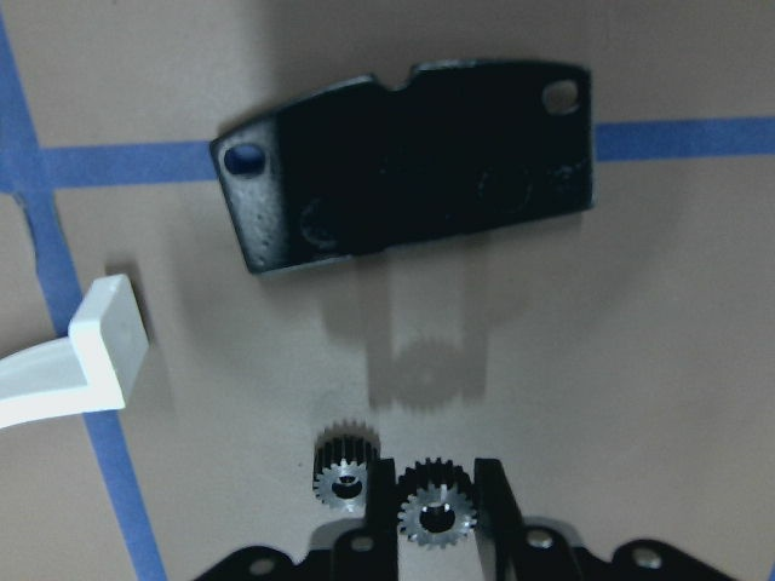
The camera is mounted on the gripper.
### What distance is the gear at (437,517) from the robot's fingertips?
roughly 1.0 cm

